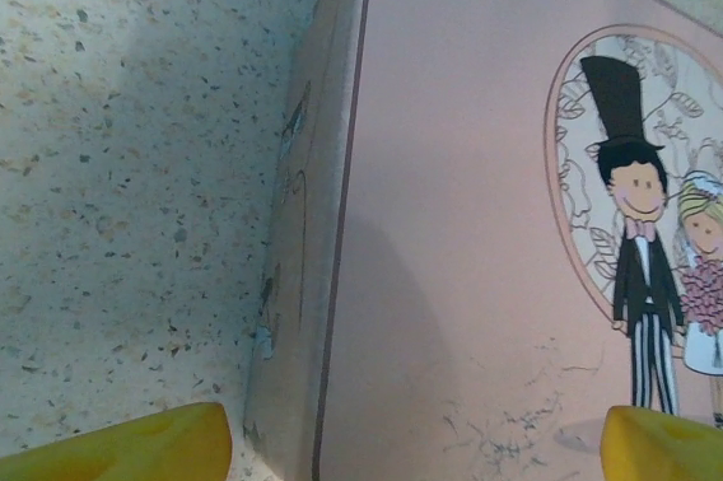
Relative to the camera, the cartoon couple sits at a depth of 16.4 cm.
